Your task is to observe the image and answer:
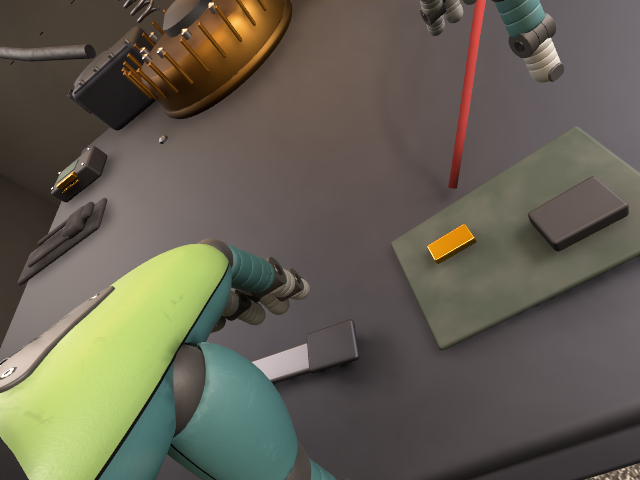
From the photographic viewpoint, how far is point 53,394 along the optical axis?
0.07m

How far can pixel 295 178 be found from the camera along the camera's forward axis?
605mm

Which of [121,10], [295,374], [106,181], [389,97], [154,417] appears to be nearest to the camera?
[154,417]

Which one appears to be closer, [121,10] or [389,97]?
[389,97]

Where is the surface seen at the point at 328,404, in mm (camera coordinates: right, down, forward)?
(9, 170, 373)

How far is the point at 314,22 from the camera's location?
0.90 m

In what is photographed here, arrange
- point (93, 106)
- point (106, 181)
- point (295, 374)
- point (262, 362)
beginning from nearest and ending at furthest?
point (295, 374), point (262, 362), point (106, 181), point (93, 106)

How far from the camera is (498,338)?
0.32m

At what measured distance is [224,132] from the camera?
84.5 cm

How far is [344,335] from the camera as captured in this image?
0.38 m

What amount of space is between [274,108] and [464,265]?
1.875 feet

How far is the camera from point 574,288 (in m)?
0.31

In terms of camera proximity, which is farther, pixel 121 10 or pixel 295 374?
pixel 121 10

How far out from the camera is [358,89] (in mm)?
642

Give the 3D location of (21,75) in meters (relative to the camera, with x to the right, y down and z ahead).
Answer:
(-1.514, -0.834, 1.829)

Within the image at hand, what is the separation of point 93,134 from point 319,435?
2350 mm

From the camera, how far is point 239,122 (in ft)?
2.72

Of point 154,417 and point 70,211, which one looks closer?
point 154,417

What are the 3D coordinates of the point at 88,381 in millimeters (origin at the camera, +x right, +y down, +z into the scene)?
(-45, 28, 71)

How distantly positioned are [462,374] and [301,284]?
7.98 inches

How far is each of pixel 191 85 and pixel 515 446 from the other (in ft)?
3.21

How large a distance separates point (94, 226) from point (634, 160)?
1068 mm

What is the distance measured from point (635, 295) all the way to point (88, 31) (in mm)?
2275
